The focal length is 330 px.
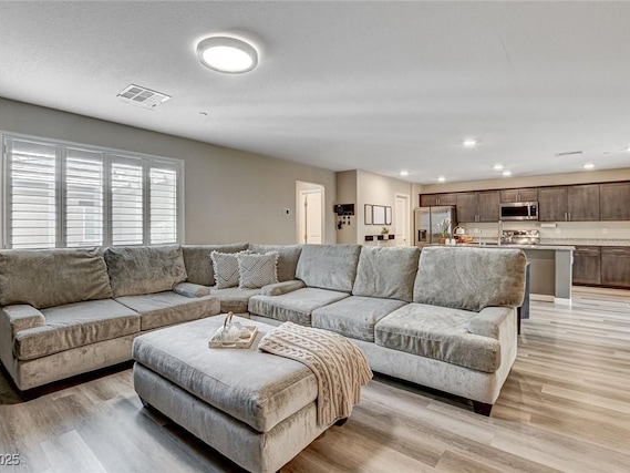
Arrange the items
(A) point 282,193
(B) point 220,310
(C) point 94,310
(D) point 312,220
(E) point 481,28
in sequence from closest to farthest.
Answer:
(E) point 481,28 < (C) point 94,310 < (B) point 220,310 < (A) point 282,193 < (D) point 312,220

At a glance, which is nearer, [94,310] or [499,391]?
[499,391]

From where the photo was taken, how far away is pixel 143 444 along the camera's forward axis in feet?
5.97

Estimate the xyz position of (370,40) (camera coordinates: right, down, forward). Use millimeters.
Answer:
(351, -1248, 2126)

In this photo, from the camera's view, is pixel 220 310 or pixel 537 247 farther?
pixel 537 247

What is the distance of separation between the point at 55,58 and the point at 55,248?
185cm

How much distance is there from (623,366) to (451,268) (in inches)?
65.2

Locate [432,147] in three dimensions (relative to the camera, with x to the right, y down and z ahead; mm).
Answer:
(1750, -1324, 4998)

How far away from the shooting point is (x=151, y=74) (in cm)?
259

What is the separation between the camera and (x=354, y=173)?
268 inches

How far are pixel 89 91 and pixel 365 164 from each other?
14.9 ft

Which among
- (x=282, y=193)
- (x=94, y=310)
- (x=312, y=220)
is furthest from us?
(x=312, y=220)

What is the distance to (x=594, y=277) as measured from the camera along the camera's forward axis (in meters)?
6.60

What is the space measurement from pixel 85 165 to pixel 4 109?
2.49 feet

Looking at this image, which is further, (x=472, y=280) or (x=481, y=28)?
(x=472, y=280)

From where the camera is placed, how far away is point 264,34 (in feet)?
6.74

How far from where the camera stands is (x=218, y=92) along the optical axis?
2937mm

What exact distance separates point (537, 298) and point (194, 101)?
18.5 ft

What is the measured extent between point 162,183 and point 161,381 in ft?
9.40

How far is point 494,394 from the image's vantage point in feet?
6.76

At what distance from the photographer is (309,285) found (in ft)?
12.6

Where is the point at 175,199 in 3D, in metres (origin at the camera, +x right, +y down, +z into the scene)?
(-1.82, -0.48, 4.31)

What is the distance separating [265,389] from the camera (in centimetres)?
148
